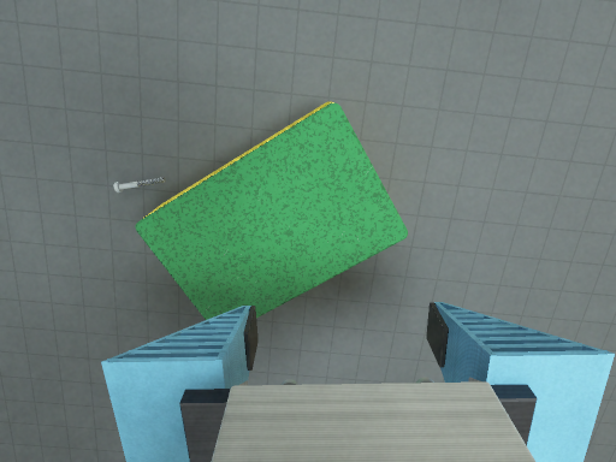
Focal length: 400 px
Move the end effector until it points at the sponge — how far in each direction, sideways and vertical? Answer: 2.8 centimetres left, 2.9 centimetres up
To center the bolt on the gripper's axis, what sideways and vertical motion is required? Answer: 10.2 centimetres left, 3.8 centimetres up
tool tip to pixel [273, 366], in tool frame Answer: 3.5 centimetres left, 7.9 centimetres down, 7.0 centimetres forward
How much lateral travel brings the tool tip in line with pixel [485, 208]? Answer: 8.2 centimetres right
How much up or down, in tool terms, separates the jaws' aim from pixel [485, 208]? Answer: 2.3 centimetres up
